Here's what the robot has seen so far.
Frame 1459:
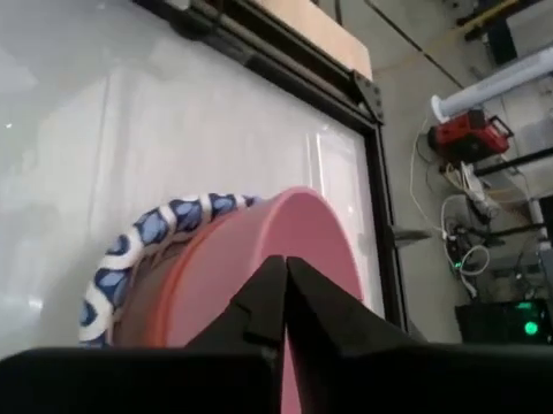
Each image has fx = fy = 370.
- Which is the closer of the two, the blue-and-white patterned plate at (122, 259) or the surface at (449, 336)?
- The blue-and-white patterned plate at (122, 259)
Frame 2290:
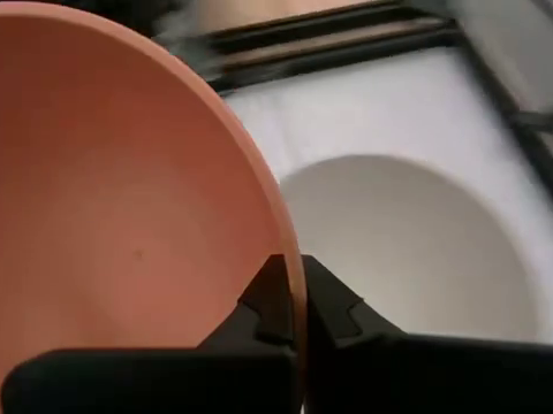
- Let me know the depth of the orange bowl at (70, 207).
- 14 cm
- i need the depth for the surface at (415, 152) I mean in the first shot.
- 309 cm
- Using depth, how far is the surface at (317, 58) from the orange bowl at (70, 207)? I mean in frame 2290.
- 36 cm
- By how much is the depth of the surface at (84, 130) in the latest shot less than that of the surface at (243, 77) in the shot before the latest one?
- 25 cm
